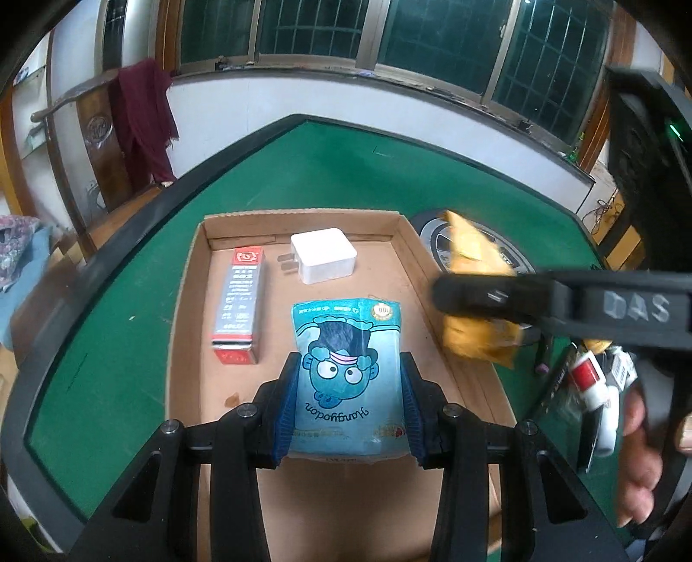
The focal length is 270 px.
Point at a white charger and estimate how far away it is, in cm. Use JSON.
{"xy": [320, 254], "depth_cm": 22.3}
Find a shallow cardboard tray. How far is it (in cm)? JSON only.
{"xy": [320, 510], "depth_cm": 12.2}
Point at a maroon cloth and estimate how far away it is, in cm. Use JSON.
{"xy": [147, 139], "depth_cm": 58.5}
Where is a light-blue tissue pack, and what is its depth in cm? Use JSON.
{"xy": [349, 408], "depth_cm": 9.9}
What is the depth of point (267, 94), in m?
1.024
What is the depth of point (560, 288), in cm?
6.9
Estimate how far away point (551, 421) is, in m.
0.177
